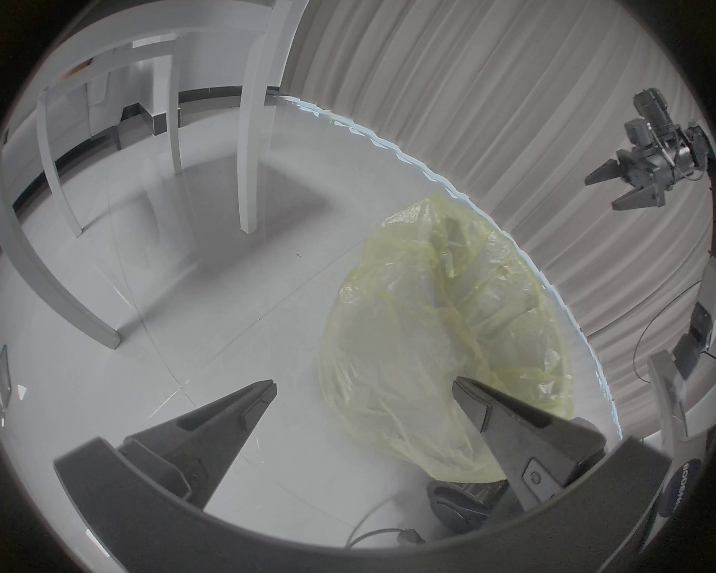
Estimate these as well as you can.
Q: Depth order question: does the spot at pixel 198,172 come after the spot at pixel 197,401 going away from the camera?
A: Yes.
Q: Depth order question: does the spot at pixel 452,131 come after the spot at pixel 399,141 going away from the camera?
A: No.
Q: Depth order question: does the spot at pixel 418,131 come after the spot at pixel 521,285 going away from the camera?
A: Yes.
